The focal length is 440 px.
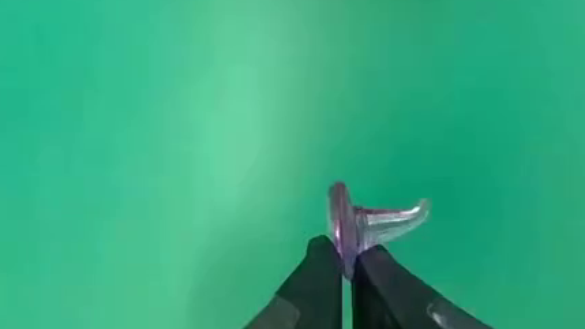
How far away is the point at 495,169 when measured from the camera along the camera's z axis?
0.456ft

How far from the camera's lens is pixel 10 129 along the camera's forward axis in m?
0.142

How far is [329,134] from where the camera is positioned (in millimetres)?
140

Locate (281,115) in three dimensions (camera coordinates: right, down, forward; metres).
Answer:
(-0.003, -0.015, 0.141)

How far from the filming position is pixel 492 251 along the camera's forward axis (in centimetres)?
13.8

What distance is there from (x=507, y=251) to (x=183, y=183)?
105 mm

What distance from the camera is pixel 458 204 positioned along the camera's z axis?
0.455 feet

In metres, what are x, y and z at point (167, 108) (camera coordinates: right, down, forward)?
(-0.039, -0.017, 0.141)

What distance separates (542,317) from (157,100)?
14.1 centimetres

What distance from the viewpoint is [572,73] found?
140mm

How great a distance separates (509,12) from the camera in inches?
5.56

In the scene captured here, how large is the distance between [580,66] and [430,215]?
0.224 feet

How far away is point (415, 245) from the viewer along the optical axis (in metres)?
0.138

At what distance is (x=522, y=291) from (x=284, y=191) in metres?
0.083

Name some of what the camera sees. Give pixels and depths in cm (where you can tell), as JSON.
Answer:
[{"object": "green table", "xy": [70, 141], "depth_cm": 14.1}, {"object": "purple trinket", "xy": [368, 221]}]
